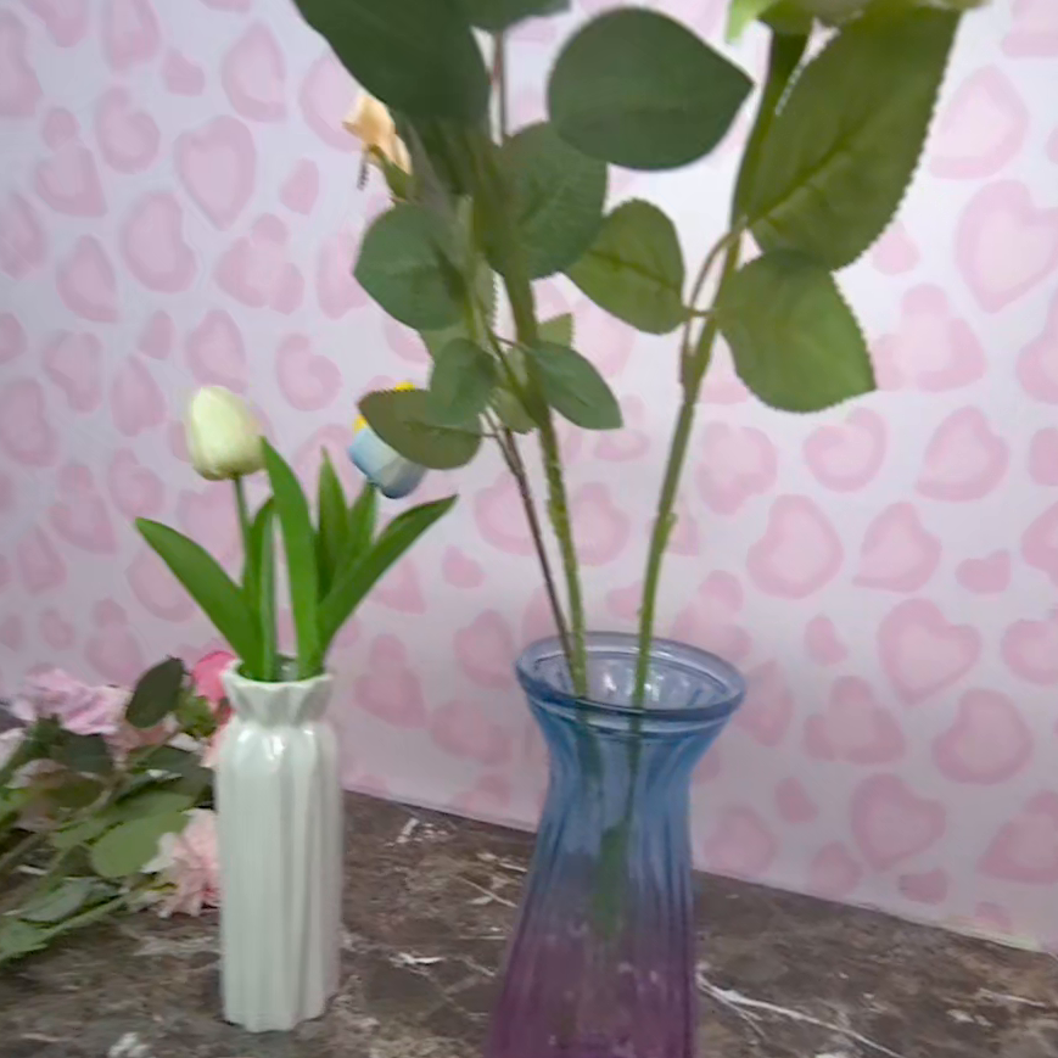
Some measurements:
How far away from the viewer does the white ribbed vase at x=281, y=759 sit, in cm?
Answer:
40.0 centimetres
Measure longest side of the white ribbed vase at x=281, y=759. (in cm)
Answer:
17.8 centimetres
